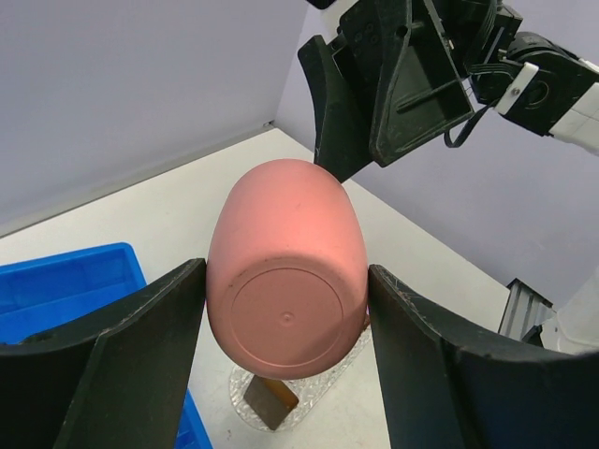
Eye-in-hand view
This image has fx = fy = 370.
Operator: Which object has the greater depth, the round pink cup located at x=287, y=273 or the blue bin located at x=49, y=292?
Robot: My answer is the blue bin.
